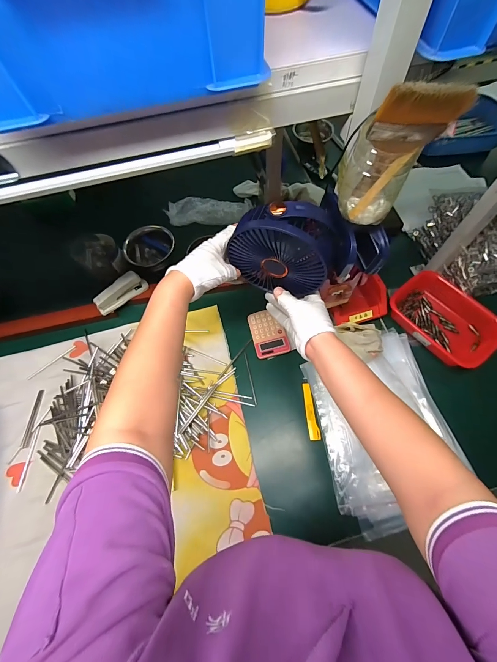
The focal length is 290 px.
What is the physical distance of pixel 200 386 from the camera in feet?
2.107

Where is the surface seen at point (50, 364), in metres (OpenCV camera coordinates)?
(-0.457, 0.078, 0.686)

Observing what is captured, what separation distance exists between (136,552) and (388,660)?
179mm

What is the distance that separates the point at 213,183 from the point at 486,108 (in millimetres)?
931

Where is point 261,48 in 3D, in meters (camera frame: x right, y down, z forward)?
(0.011, -0.233, 0.238)

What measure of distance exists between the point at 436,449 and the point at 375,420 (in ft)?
0.197

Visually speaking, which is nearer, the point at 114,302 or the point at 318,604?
the point at 318,604

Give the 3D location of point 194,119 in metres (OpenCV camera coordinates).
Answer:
(-0.051, -0.207, 0.284)

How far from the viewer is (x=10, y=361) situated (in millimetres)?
706

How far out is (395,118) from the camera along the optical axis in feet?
0.772

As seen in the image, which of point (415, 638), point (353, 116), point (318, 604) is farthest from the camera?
point (353, 116)

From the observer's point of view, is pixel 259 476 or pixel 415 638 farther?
pixel 259 476

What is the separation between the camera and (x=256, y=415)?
0.606 metres

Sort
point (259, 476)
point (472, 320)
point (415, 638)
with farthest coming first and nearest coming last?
point (472, 320), point (259, 476), point (415, 638)

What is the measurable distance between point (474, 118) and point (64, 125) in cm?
126.1

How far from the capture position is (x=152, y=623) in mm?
174

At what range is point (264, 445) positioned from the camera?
1.906 feet

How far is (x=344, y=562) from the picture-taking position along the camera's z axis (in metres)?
0.270

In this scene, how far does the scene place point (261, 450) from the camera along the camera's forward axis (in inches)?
22.71

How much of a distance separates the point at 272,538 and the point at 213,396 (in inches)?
13.60

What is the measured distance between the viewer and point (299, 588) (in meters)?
0.244

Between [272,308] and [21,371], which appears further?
[21,371]

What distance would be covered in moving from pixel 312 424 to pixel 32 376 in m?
0.632
